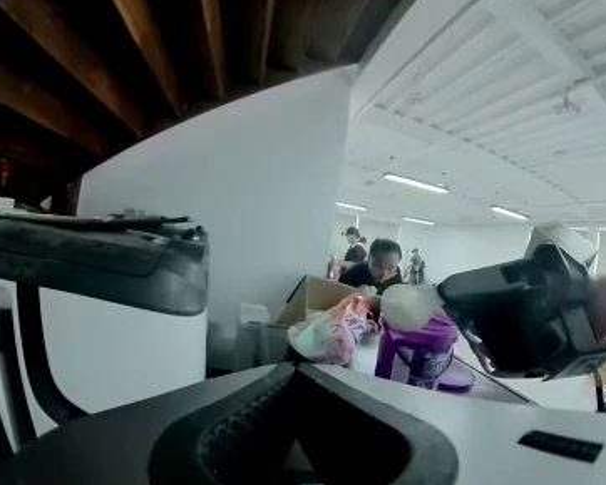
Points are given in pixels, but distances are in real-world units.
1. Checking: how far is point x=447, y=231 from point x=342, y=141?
Approx. 14.7 feet
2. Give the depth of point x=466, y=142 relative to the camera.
Approx. 8.7 feet
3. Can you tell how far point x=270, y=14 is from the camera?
Approx. 2.9 feet
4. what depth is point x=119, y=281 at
Approx. 1.1 feet
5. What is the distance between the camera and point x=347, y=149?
Approx. 11.4 feet
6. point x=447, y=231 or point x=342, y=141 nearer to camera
Point x=342, y=141
